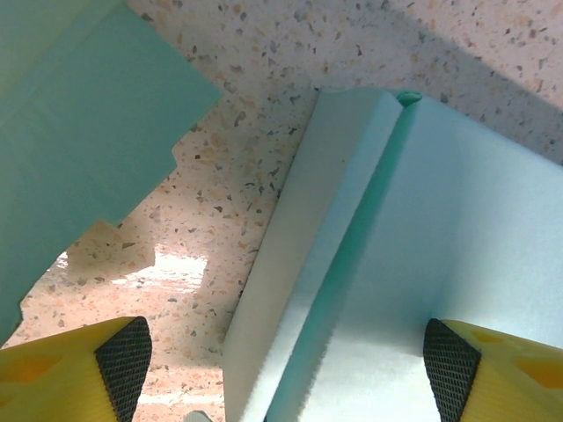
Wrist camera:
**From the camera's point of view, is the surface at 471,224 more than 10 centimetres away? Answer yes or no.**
no

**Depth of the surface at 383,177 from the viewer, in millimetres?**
roughly 76 millimetres

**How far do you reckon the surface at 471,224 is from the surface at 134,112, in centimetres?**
roughly 9.3 centimetres

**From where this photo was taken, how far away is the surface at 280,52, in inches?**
roughly 3.9 inches

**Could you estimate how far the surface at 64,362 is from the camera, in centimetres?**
roughly 6.6 centimetres

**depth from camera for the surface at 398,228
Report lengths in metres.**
roughly 0.080 metres

